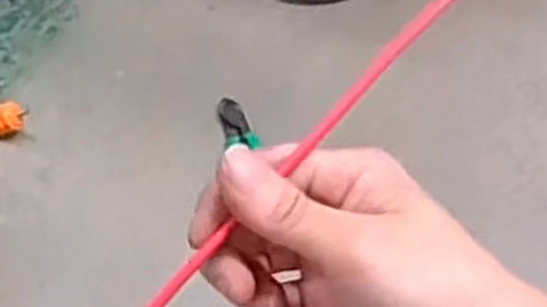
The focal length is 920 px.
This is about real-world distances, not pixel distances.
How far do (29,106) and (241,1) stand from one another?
328 millimetres

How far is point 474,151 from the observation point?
1149 mm

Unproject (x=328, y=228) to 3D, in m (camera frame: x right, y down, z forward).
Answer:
(0.019, 0.026, 0.317)

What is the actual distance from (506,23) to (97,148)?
58.6 centimetres

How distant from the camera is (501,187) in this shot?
1.097 m

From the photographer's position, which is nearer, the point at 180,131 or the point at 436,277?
the point at 436,277

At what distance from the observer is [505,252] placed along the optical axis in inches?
40.40

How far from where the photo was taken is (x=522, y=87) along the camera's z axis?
1226mm

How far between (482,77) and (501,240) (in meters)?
0.284

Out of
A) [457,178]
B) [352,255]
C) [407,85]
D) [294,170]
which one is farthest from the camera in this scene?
[407,85]

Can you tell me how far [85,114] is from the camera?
3.888ft

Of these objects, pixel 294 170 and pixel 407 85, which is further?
pixel 407 85

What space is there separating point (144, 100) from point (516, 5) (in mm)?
536

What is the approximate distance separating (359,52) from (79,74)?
1.227ft

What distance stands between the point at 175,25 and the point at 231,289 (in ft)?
3.171

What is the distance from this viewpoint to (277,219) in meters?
0.324

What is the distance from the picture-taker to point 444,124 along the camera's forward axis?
118.9cm

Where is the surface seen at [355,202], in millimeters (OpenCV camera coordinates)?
(30, 18, 335)

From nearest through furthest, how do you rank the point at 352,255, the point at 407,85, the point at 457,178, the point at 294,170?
the point at 352,255, the point at 294,170, the point at 457,178, the point at 407,85

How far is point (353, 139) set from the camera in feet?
3.832

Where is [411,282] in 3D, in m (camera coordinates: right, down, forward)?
(0.047, 0.044, 0.312)

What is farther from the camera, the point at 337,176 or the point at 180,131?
the point at 180,131

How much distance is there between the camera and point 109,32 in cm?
126.5
